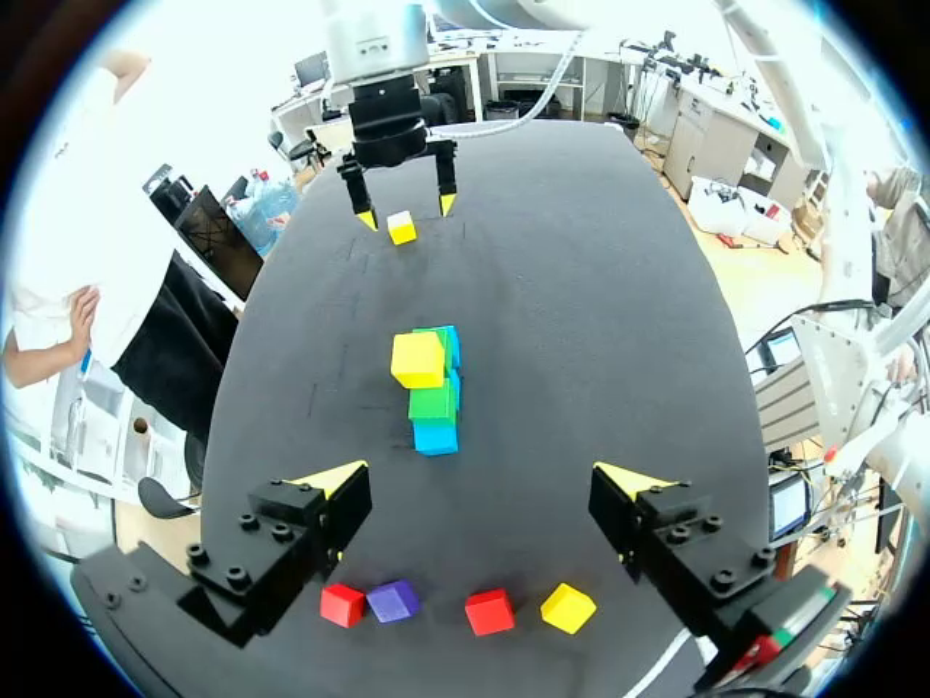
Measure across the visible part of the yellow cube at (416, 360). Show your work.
Actual size ≈ 3.6 cm
Edges: (391, 360), (443, 360)
Size in the image = 443 − 391 = 52 px
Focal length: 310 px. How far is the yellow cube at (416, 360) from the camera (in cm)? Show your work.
Distance from the camera = focal length × actual size ÷ size in the image = 310 × 3.6 ÷ 52 = 21.5 cm
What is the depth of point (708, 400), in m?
0.248
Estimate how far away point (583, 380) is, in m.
0.275
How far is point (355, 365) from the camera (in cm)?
30.5
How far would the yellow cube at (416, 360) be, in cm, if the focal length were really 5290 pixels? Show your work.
Distance from the camera = focal length × actual size ÷ size in the image = 5290 × 3.6 ÷ 52 = 366.2 cm
